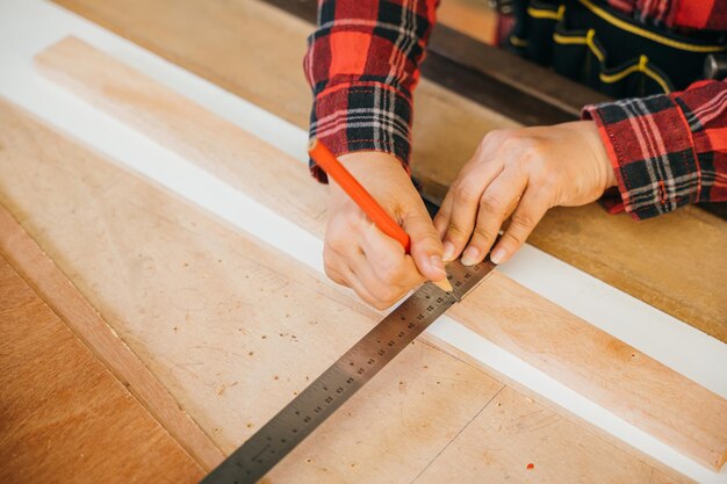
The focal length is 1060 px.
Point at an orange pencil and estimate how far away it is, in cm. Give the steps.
Location: (361, 197)
Endpoints: (309, 143), (451, 290)
Apparent span = √((451 - 309)² + (290 - 143)²) = 204 px
Actual span ≈ 13.2 cm
Depth = focal length × actual span / apparent span = 1060 × 13.2 / 204 = 68.6 cm
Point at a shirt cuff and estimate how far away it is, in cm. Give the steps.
Location: (647, 154)
Endpoints: (627, 100), (667, 211)
Apparent span = √((667 - 627)² + (211 - 100)²) = 118 px
Actual span ≈ 8.9 cm
Depth = focal length × actual span / apparent span = 1060 × 8.9 / 118 = 79.9 cm
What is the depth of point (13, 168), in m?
0.89
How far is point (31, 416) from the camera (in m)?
0.73
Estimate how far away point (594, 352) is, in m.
0.75
